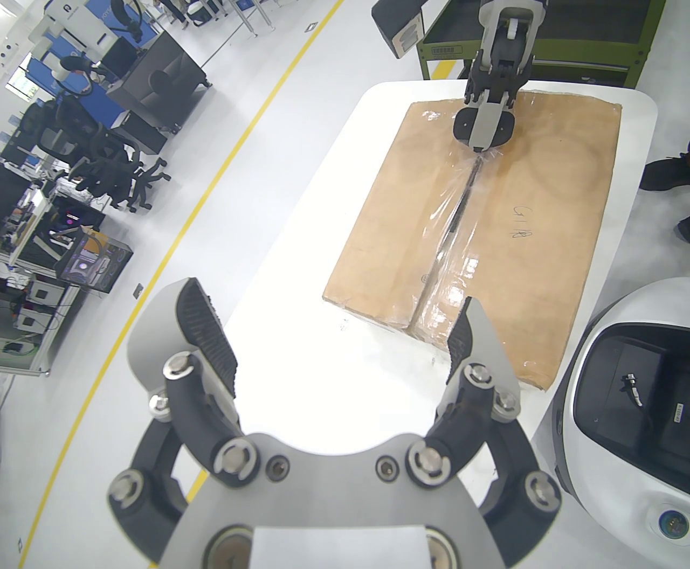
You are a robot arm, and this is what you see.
### The spot at pixel (96,503) — depth? Reply in plain English.
The spot at pixel (96,503) sits about 1.59 metres away.

### Distance from the spot at pixel (395,499) to the spot at pixel (160,257)? Reply in plain English.
They're about 2.61 metres apart.

### Is the camera closer to the spot at pixel (160,257) than to the spot at pixel (395,499)? Reply YES or NO.
NO

### Has the spot at pixel (187,218) got more than 5 metres of space between it and the camera? Reply YES or NO.
NO

### Which would the camera see as farther away: the spot at pixel (491,160) or the spot at pixel (68,377)? Reply in plain English.
The more distant is the spot at pixel (68,377).

### I want to know how far the spot at pixel (68,377) is from the spot at pixel (187,218). Reply in plain English.
My estimate is 1.97 metres.

